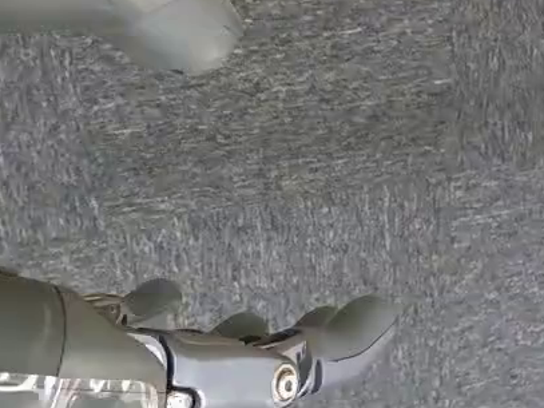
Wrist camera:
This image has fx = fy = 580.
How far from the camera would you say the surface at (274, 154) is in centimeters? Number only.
81
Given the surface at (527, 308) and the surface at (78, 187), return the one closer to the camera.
surface at (78, 187)
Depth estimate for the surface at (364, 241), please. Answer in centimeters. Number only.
88
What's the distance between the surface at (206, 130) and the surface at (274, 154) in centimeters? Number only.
10
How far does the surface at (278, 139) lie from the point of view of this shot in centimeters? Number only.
80
